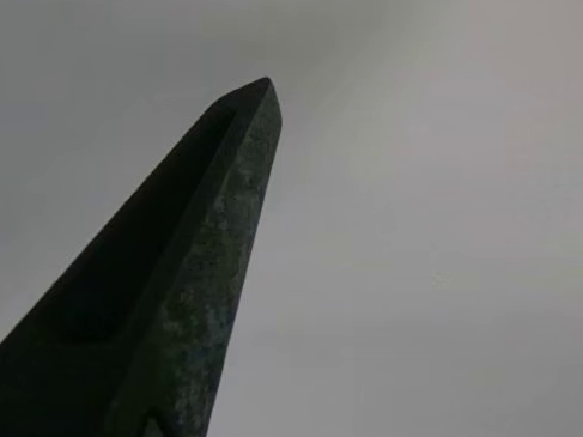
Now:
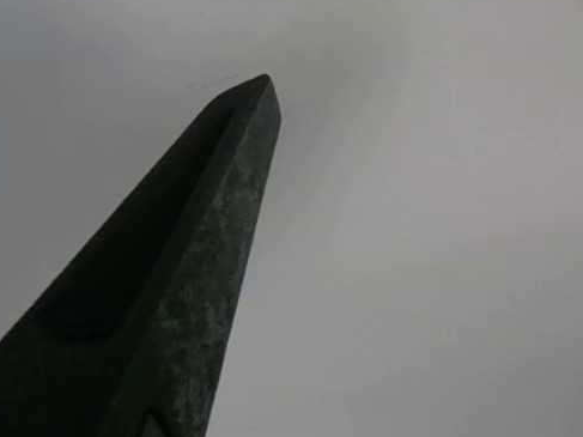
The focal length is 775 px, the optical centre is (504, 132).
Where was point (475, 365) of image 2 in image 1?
[456, 434]
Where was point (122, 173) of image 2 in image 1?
[113, 200]
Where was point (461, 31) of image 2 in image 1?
[479, 88]
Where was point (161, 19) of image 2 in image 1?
[169, 45]
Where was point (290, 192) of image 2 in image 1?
[284, 237]
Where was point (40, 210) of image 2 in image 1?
[25, 230]
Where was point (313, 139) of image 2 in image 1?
[313, 185]
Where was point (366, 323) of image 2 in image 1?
[349, 380]
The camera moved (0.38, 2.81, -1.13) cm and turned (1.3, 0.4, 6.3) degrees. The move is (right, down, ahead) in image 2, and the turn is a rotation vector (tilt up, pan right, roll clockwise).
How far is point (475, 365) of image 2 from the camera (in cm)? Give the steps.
Same point in image 1: (456, 434)
Lens distortion: small
Corrected for the turn = (456, 434) rotated by (-1.3, -0.4, -6.3) degrees = (485, 458)
Parallax in y = 458 − 365 = 93 px
Pixels from centre = 458 − 132 = 326 px
Depth = (focal length × move down − pixels from centre × move ahead) / parallax = (775 × 2.81 − 326 × (-1.13)) / 93 = (2177.75 − (-368.38)) / 93 = 2546.13 / 93 = 27.4 cm
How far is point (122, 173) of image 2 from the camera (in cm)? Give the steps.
Same point in image 1: (113, 200)
Lens distortion: small
Corrected for the turn = (113, 200) rotated by (-1.3, -0.4, -6.3) degrees = (116, 261)
Parallax in y = 261 − 173 = 88 px
Pixels from centre = 261 − 132 = 129 px
Depth = (focal length × move down − pixels from centre × move ahead) / parallax = (775 × 2.81 − 129 × (-1.13)) / 88 = (2177.75 − (-145.77)) / 88 = 2323.52 / 88 = 26.4 cm
